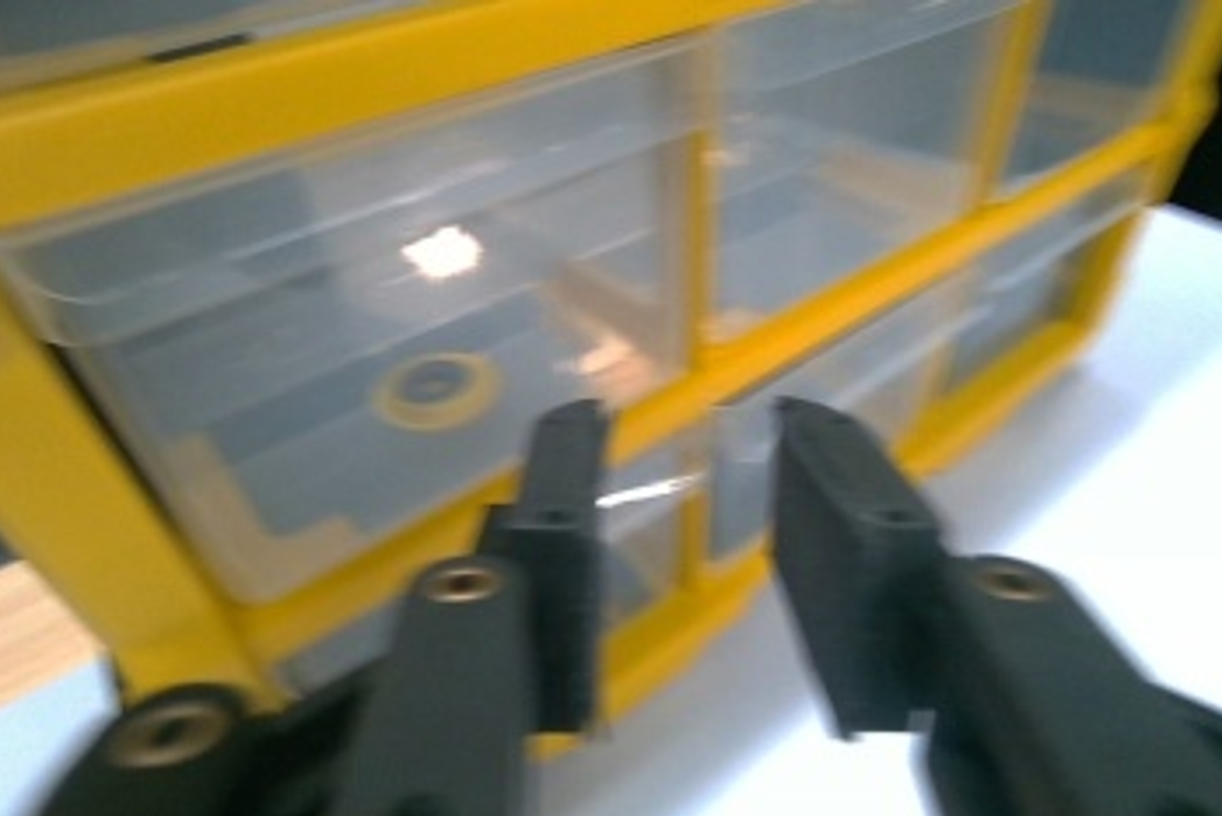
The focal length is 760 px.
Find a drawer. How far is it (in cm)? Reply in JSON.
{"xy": [327, 313], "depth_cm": 12.4}
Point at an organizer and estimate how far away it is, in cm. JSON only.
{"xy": [814, 173], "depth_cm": 19.0}
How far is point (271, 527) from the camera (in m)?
0.140
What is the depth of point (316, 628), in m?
0.153
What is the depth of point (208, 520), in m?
0.130
